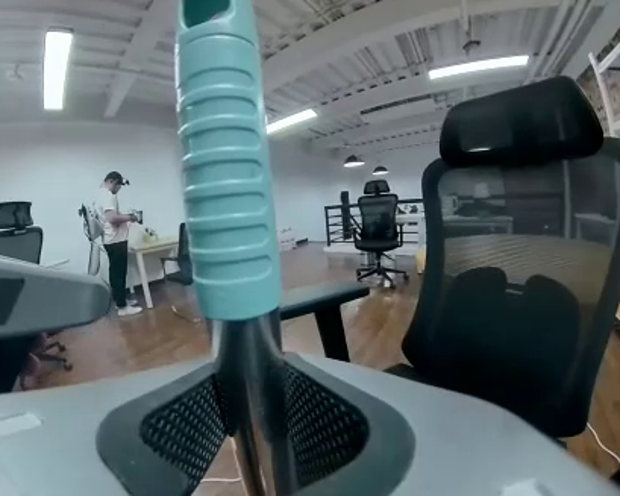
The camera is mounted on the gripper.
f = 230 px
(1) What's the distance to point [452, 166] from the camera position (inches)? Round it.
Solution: 20 inches.
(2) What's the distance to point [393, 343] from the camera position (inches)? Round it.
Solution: 60 inches.
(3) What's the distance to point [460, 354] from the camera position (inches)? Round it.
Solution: 18 inches.
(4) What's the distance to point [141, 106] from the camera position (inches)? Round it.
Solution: 98 inches.
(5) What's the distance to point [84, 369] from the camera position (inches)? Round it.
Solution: 41 inches.
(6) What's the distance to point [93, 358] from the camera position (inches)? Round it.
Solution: 46 inches.
